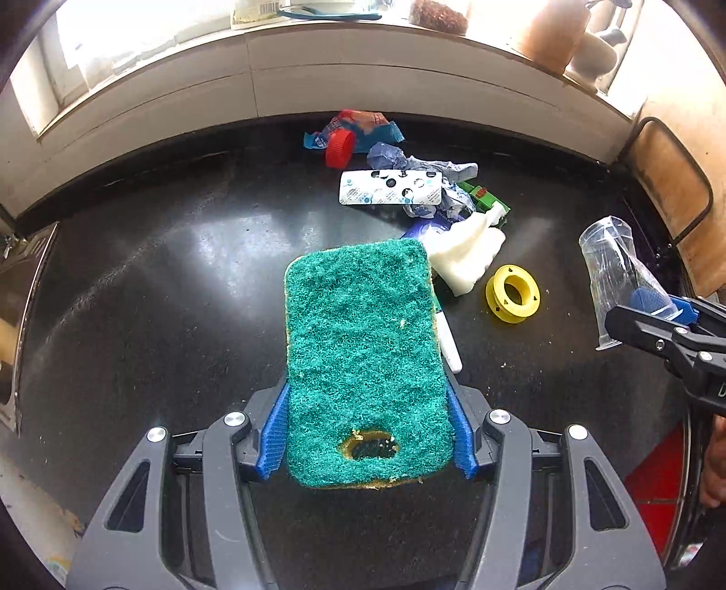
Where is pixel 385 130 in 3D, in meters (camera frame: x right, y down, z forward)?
(0.027, -0.203, 0.300)

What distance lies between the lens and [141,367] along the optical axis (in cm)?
19.2

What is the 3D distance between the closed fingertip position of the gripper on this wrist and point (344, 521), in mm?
141

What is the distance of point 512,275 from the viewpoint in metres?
0.244

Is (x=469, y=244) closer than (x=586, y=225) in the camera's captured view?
Yes

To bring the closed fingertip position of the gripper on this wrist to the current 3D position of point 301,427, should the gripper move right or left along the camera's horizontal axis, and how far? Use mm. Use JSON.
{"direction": "left", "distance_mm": 22}

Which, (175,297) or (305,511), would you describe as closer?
(305,511)

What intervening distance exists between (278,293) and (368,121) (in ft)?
0.750

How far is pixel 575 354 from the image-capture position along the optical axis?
23.1cm

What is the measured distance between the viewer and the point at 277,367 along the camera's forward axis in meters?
0.209

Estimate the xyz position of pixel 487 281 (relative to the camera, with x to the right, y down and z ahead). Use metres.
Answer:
(0.123, -0.013, 0.259)

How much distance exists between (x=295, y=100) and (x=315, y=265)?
0.996ft

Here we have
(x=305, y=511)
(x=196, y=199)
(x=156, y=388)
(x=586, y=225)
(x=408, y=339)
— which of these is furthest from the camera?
(x=586, y=225)

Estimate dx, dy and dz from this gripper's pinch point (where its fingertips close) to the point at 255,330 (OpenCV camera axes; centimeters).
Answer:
(-9.0, -0.5, 9.0)

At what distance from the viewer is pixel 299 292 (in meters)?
0.111

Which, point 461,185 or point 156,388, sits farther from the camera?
point 461,185

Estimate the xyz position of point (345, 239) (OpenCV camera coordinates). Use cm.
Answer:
(-1.7, -5.4, 26.6)

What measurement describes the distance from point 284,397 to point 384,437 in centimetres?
3.8

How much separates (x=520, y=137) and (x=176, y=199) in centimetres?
50.4

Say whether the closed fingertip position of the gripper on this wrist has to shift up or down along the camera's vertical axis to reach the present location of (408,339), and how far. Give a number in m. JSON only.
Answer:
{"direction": "up", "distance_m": 0.019}

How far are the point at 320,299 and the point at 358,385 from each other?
0.120ft

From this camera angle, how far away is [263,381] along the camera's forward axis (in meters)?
0.203

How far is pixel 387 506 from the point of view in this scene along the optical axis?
0.167m

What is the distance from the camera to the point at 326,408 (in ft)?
0.301

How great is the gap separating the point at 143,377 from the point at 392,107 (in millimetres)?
426

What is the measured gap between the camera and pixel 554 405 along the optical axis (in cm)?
20.7

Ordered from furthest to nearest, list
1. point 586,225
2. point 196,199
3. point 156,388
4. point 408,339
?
point 586,225
point 196,199
point 156,388
point 408,339
